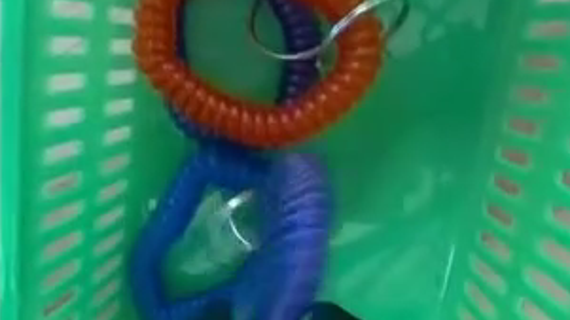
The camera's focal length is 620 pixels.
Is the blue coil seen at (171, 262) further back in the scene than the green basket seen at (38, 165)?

Yes

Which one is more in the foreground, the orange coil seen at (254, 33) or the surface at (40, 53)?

The surface at (40, 53)

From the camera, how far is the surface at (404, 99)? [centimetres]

15.8 centimetres

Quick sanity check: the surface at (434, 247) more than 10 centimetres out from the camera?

Yes

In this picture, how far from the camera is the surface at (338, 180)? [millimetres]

162 millimetres

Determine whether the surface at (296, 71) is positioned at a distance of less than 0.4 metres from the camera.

Yes

